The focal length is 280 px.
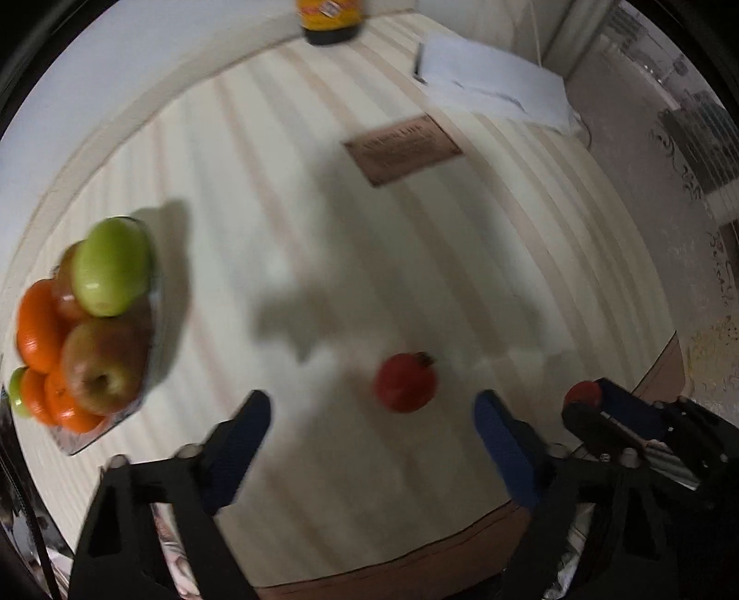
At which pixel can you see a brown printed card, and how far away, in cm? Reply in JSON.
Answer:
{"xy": [403, 149], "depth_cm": 17.5}

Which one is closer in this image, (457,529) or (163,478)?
(163,478)

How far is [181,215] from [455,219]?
0.665 feet

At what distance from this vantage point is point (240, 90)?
0.19m

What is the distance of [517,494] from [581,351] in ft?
0.45

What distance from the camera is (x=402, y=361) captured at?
14.3 centimetres

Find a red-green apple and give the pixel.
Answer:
(103,364)

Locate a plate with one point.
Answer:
(75, 441)

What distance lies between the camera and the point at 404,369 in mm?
139

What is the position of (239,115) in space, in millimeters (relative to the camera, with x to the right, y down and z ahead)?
(-117, -174, 185)

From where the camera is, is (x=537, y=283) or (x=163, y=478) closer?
(x=163, y=478)

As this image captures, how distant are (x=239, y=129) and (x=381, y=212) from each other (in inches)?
5.86

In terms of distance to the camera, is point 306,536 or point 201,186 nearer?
point 306,536

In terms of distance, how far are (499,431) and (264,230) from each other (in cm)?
17.2

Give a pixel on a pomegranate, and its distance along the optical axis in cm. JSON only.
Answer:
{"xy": [407, 381], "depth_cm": 13.6}

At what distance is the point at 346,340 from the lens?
0.16 metres

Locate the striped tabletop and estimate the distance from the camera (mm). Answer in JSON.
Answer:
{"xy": [369, 240], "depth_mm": 168}

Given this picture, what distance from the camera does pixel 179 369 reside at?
163 millimetres

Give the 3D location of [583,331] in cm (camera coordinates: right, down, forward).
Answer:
(14.8, 1.3, 15.9)

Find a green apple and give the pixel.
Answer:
(112, 267)

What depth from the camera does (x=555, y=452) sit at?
2.62 inches

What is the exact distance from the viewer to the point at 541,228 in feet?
0.55

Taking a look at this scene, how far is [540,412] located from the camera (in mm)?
154
